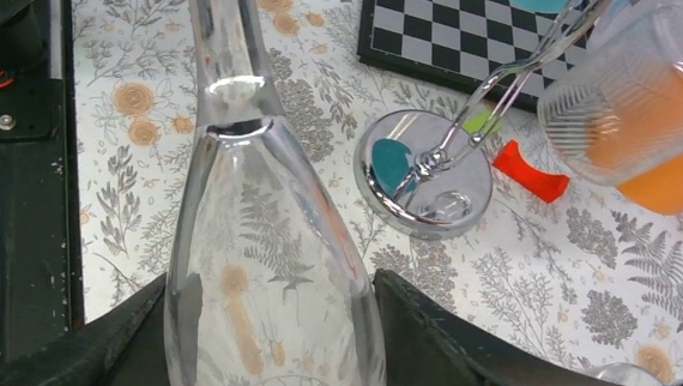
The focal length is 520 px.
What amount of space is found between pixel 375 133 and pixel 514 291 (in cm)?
20.8

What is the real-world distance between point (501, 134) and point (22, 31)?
50.2 centimetres

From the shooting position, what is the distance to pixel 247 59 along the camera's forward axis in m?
0.113

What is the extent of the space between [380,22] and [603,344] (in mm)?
412

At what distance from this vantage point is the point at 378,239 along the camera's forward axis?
1.658ft

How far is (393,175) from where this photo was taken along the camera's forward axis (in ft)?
1.715

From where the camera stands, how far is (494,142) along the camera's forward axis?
60.7cm

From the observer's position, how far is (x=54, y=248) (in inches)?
15.92

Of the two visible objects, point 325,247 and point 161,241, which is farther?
point 161,241

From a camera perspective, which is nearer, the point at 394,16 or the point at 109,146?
the point at 109,146

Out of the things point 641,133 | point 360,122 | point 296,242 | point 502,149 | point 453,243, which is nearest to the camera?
point 296,242

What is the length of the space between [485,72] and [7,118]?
50.4 centimetres

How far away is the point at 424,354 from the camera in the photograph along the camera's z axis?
98 mm

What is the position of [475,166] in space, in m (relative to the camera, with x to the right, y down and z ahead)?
(0.136, -0.027, 0.558)

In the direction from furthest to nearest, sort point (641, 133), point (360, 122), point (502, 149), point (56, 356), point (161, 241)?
point (502, 149) → point (360, 122) → point (161, 241) → point (641, 133) → point (56, 356)

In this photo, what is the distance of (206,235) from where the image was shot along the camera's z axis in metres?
0.120

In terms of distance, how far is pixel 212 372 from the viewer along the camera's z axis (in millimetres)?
124

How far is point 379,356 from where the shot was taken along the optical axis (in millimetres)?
140

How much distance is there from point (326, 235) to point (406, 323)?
30 mm

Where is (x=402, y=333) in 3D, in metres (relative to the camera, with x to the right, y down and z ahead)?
(0.013, 0.031, 0.115)

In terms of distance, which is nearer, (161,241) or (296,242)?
(296,242)

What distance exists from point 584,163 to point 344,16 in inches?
16.52

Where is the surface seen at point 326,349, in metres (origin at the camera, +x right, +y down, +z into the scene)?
(-0.004, 0.039, 0.129)
